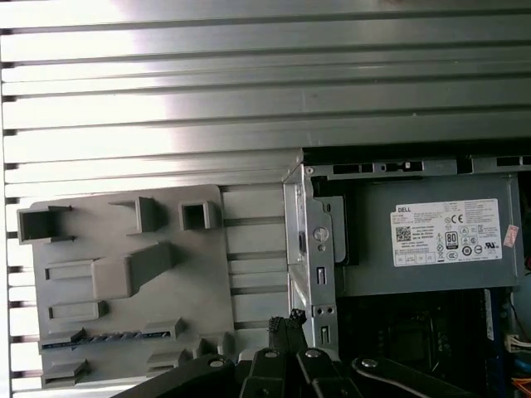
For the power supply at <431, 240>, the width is 3.1 in.
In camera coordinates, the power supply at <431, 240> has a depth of 8.9 in.
